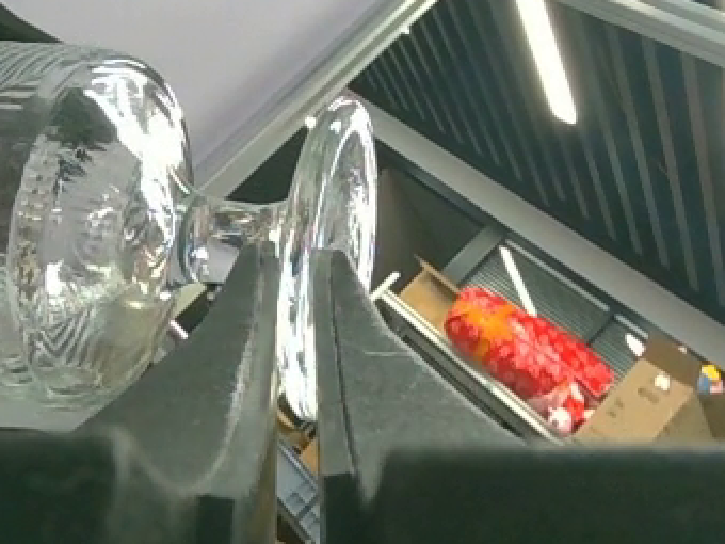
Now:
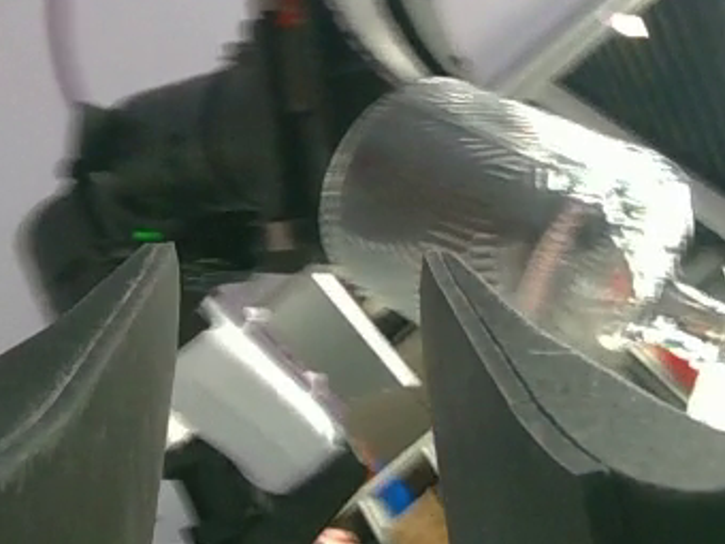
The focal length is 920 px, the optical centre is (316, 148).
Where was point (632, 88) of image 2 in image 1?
[414, 83]
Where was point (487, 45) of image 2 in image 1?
[293, 46]
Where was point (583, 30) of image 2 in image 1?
[382, 32]
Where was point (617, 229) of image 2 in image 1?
moved
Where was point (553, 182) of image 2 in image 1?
moved
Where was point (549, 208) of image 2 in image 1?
moved
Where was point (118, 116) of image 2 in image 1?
moved
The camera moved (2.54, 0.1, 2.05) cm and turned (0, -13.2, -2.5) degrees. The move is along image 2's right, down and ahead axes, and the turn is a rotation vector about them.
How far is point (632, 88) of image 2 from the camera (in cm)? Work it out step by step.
In image 1: (414, 83)
Lens distortion: small
Corrected for the turn = (414, 83) rotated by (0, 13.2, 2.5) degrees = (641, 89)
Parallax in x = 641 - 632 = 9 px, too small to triangulate
Depth by eye: about 512.8 cm
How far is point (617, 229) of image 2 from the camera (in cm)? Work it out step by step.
In image 1: it moved, so can't triangulate
Depth by eye: about 26.1 cm
